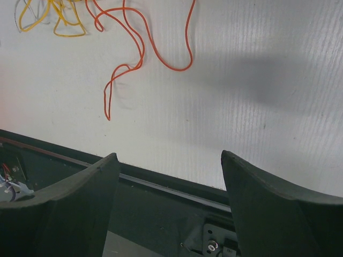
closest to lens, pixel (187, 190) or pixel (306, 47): pixel (306, 47)
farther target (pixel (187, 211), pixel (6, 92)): pixel (6, 92)
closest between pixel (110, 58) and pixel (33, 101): pixel (110, 58)
